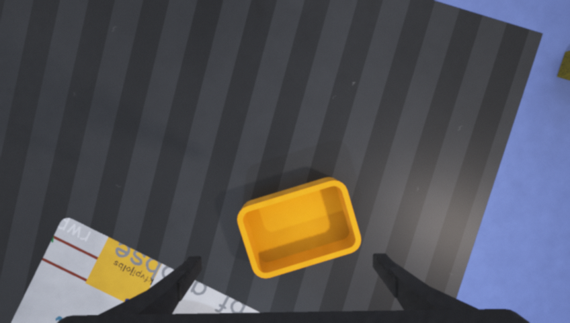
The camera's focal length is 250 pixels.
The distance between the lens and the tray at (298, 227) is 267 mm.
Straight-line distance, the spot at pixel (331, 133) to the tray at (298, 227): 108 mm.
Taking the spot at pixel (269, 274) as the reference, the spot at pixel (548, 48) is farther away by 724 mm.
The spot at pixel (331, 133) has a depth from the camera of 264 mm.
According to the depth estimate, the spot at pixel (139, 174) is 263 mm from the camera.
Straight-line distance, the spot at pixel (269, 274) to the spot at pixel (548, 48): 1398 mm.
